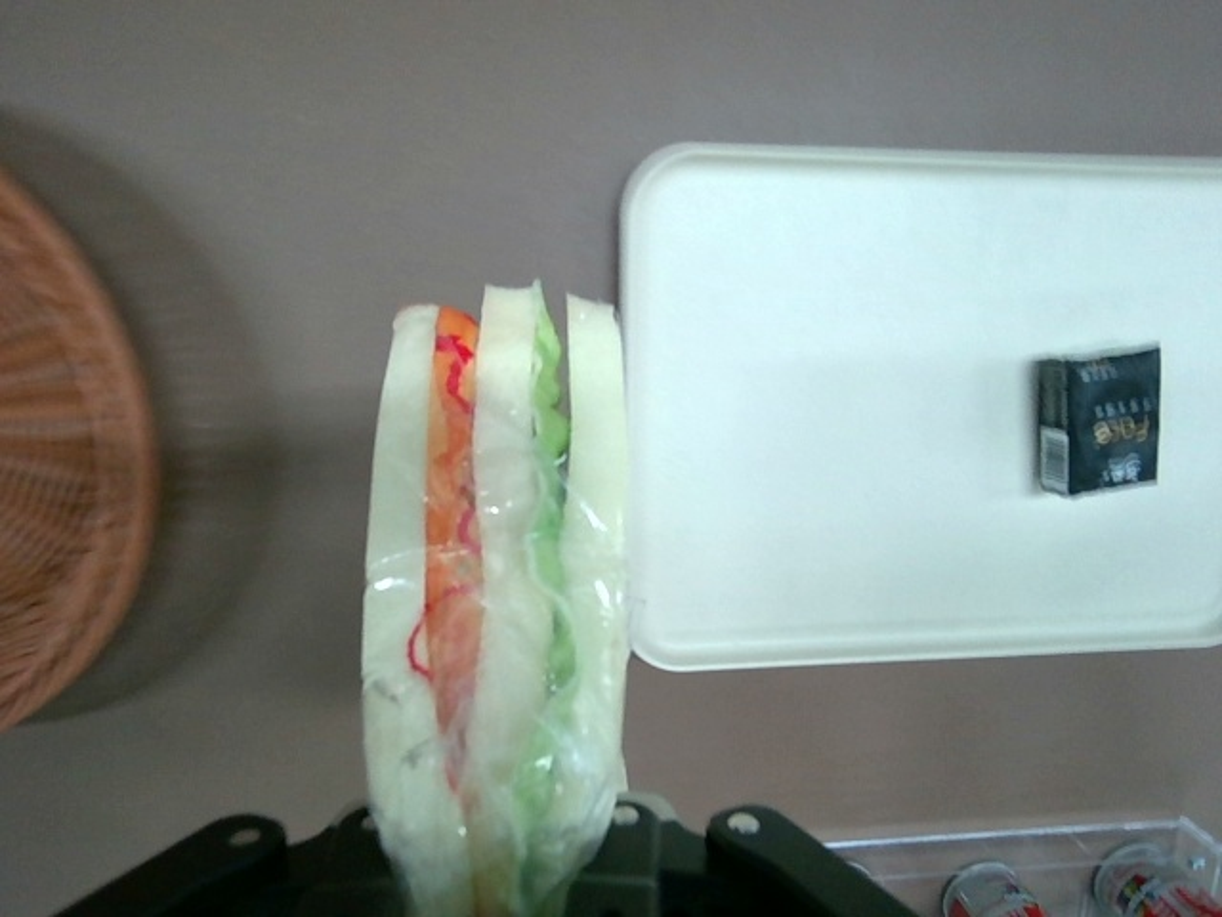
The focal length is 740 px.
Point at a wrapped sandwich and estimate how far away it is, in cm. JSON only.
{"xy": [503, 595], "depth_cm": 10.8}
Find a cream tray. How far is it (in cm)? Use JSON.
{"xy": [839, 402], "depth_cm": 38.7}
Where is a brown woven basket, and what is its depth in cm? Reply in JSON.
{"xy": [58, 516], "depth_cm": 34.4}
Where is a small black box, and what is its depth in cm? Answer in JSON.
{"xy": [1100, 423], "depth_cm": 37.6}
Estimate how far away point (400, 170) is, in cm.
34.5
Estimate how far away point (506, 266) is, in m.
0.358
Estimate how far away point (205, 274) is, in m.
0.344
